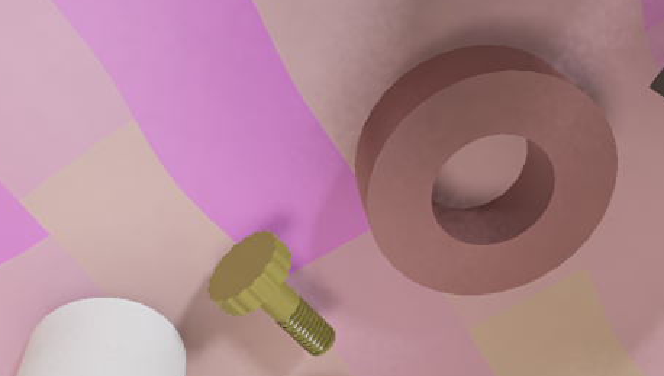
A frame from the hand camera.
- Give me the range from the camera to the bolt located at column 260, row 282. A rough figure will do.
- 18 cm
- Give me the range from the camera to point column 58, row 193. A rough figure will do.
- 19 cm
- Give me the range from the camera to point column 550, row 142. A rough figure will do.
- 18 cm
- Give me the range from the camera to point column 126, row 368. A rough figure will do.
- 18 cm
- Give me the range from the camera to point column 242, row 201. A rough figure will do.
- 20 cm
- Give me the range from the camera to point column 274, row 148. A rough figure will do.
- 19 cm
- Quick one: depth of point column 226, row 202? A rough figure will do.
- 20 cm
